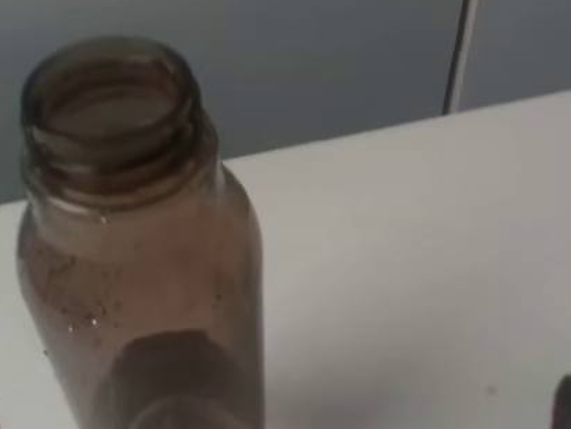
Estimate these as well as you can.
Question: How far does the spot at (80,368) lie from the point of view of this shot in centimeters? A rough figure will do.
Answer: About 22cm

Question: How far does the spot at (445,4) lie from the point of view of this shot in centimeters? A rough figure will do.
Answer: About 61cm

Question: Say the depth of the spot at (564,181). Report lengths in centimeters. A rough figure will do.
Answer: About 46cm

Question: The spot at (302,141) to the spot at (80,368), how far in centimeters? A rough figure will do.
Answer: About 46cm

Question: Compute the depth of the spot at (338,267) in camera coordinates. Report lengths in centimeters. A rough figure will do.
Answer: About 42cm

